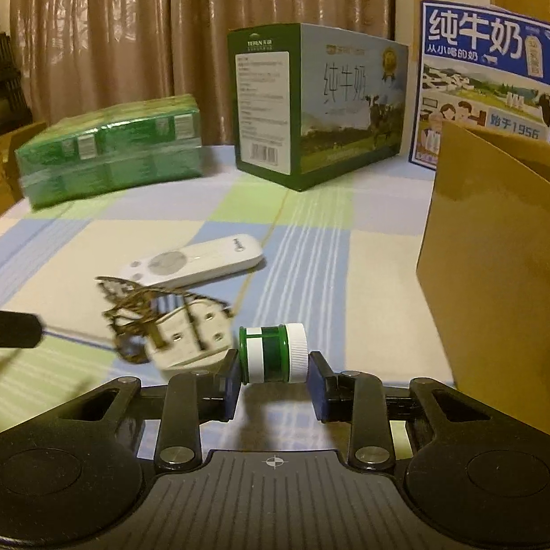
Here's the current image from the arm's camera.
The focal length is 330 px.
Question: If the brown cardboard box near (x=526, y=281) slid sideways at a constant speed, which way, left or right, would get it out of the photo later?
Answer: left

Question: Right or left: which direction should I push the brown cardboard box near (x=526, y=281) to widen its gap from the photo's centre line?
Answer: right

